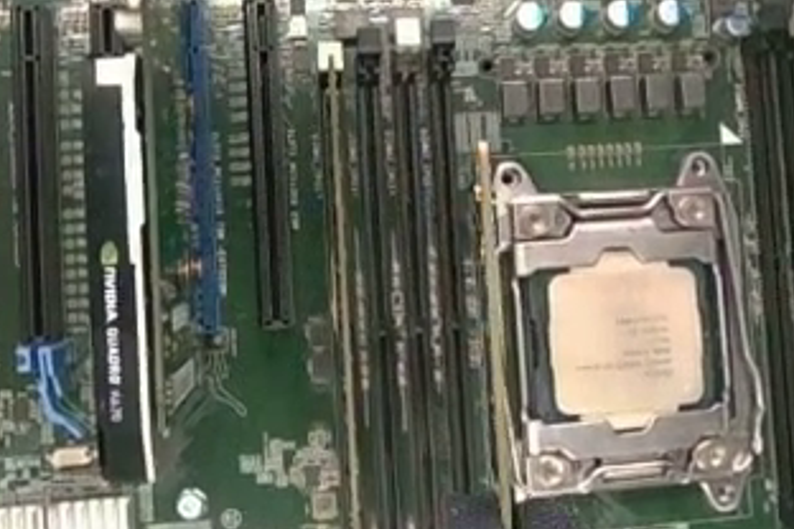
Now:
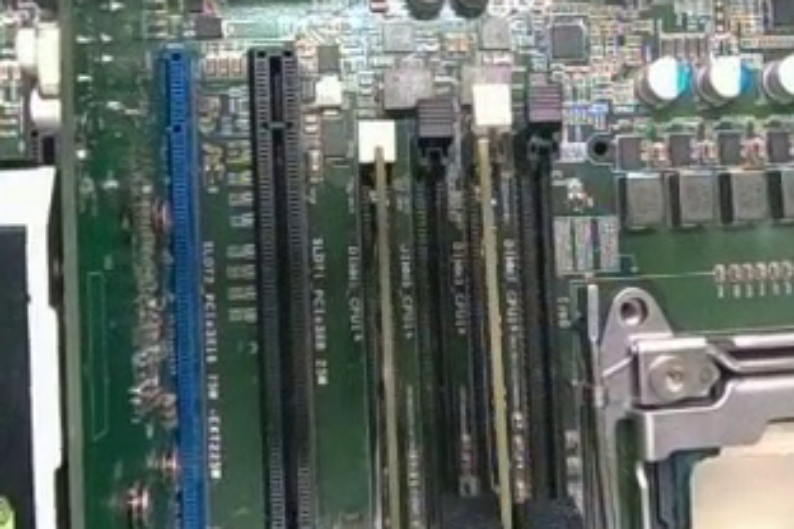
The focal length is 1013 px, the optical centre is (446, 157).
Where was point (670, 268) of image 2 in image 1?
[536, 148]
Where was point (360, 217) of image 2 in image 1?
[320, 114]
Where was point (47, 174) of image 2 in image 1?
[131, 59]
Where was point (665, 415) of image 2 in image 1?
[531, 246]
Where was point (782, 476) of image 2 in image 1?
[613, 287]
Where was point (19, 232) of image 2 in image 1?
[116, 89]
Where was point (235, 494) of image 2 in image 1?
[237, 304]
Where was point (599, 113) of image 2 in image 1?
[485, 42]
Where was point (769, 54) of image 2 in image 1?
[606, 1]
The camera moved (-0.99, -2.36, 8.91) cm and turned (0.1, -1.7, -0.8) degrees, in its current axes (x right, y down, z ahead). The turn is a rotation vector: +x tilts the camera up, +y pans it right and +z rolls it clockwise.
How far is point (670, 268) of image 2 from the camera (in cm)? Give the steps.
In image 1: (536, 148)
Lens distortion: small
With the camera's turn undone = (536, 148) rotated by (-0.1, 1.7, 0.8) degrees = (566, 151)
Disparity in y = 151 - 268 = -117 px
Pixels from centre = 151 - 157 = -6 px
Depth = (focal length × move down - pixels from centre × move ahead) / disparity = (1013 × (-2.36) - (-6) × 8.91) / (-117) = (-2390.68 - (-53.46)) / (-117) = -2337.22 / (-117) = 20.0 cm
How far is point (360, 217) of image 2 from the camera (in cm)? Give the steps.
In image 1: (320, 114)
Lens distortion: small
With the camera's turn undone = (320, 114) rotated by (-0.1, 1.7, 0.8) degrees = (351, 114)
Disparity in y = 114 - 217 = -103 px
Pixels from centre = 114 - 157 = -43 px
Depth = (focal length × move down - pixels from centre × move ahead) / disparity = (1013 × (-2.36) - (-43) × 8.91) / (-103) = (-2390.68 - (-383.13)) / (-103) = -2007.55 / (-103) = 19.5 cm
